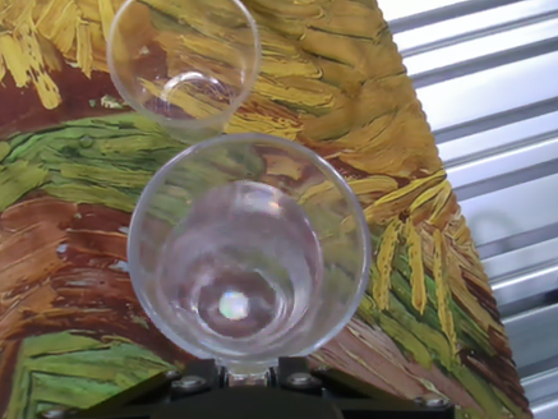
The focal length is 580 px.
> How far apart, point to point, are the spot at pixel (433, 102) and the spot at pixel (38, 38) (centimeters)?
Around 26.0 centimeters.
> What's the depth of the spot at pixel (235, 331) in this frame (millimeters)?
That's 301 millimeters.
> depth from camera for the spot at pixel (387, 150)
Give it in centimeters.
Close to 37.9 centimeters.
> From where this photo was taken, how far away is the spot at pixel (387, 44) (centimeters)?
The camera is 38.0 centimeters from the spot at pixel (387, 44).
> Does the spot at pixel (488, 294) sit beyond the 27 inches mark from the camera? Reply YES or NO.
NO
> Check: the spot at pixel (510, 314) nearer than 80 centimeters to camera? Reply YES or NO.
YES
